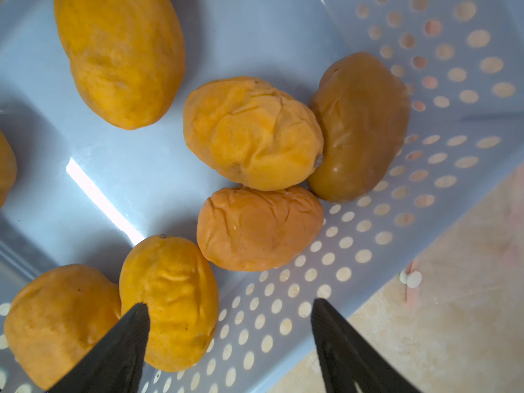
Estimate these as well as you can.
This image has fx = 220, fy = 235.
Q: Before I do anything, I need to know how wide the potato at (176,289) is. Round it.
A: Approximately 6 cm
Q: What's the camera's distance to the basket at (455,102)? Round it.
A: Approximately 13 cm
Q: Compute the depth of the potato at (176,289) in camera coordinates. Round it.
A: Approximately 13 cm
